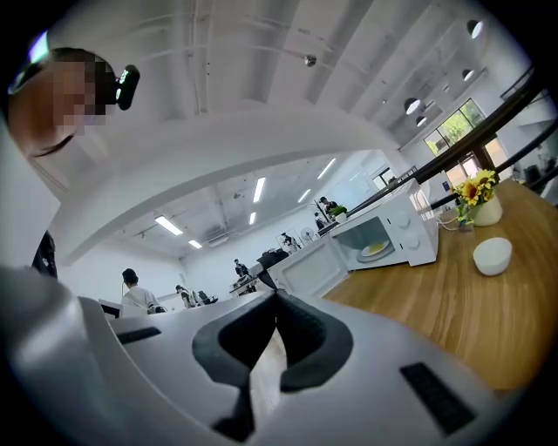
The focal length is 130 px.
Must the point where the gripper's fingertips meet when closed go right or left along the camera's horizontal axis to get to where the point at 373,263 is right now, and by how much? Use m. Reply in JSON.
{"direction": "right", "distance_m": 0.418}

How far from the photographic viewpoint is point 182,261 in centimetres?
459.7

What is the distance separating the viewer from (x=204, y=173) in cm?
126.6

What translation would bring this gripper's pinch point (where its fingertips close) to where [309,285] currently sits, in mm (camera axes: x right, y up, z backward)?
(147, -223, -472)

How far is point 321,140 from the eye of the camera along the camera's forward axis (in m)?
2.069

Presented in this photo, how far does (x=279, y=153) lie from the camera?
165.6 centimetres

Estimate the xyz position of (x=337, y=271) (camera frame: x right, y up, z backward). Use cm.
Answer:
(29.9, -22.9, -61.9)

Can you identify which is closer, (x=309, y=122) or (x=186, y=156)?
(x=186, y=156)

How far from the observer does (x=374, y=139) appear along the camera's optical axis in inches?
119.28

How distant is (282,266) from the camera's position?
57.9 centimetres

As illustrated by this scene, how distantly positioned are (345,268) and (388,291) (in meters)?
0.307

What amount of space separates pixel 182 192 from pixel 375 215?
168.1 cm

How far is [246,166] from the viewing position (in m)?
1.520

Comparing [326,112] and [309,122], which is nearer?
[309,122]

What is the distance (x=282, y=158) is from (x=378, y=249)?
5.485 ft

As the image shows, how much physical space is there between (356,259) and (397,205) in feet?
1.261

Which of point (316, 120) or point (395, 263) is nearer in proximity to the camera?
point (395, 263)

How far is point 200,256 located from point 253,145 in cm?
482.6

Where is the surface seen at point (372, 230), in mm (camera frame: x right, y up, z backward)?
(552, -24, -683)

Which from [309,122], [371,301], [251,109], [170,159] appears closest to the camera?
[371,301]

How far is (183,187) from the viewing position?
121.4 cm

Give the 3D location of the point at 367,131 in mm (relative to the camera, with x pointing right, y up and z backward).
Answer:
(2665, 2854, -3031)

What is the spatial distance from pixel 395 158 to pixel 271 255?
5.238m

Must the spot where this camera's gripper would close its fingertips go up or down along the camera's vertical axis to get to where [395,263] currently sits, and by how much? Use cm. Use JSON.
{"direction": "down", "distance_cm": 9.8}

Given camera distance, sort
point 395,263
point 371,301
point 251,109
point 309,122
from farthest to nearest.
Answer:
point 309,122 > point 251,109 > point 395,263 > point 371,301

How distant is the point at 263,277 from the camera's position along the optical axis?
1.220m

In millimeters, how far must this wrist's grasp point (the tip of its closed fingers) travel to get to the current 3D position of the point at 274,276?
485
